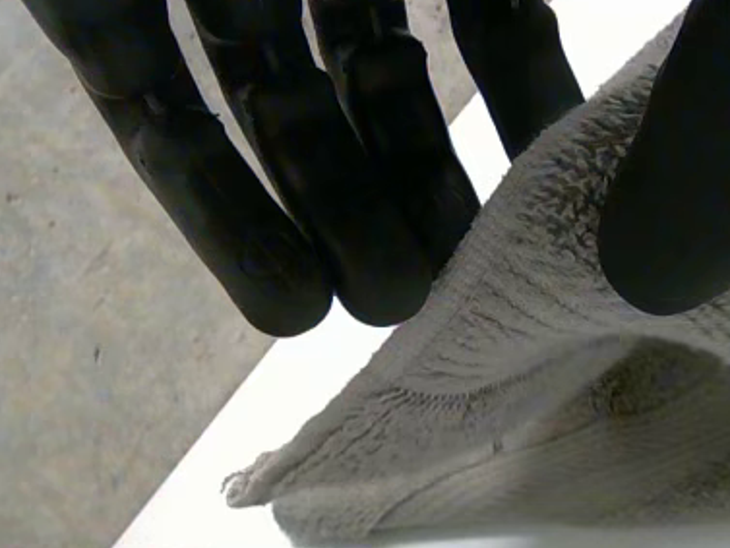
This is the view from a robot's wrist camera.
Point <41, 173> sits 0.563 m from the camera.
Measured from the camera, point <93, 113> is 0.580 m away.
Looking through the camera, point <140, 212> is about 0.595 m away.
The vector from point <239, 397> to point <53, 456> has a length of 0.135 m.
